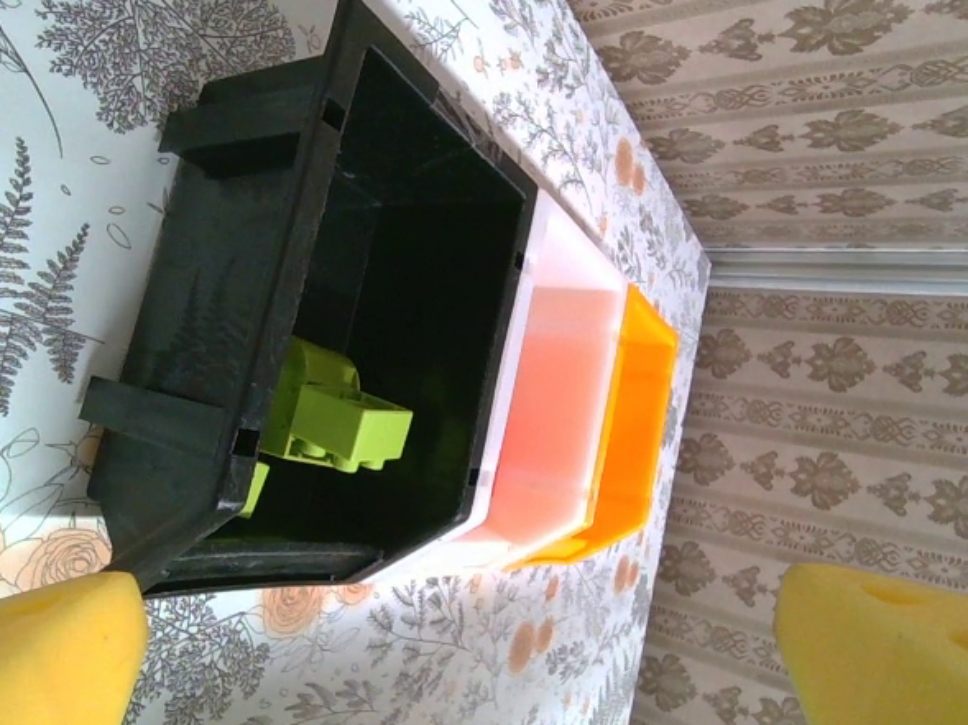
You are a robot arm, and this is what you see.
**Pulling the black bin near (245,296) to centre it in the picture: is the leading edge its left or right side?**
right

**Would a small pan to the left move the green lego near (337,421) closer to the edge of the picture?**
no

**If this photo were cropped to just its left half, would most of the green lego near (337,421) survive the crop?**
yes

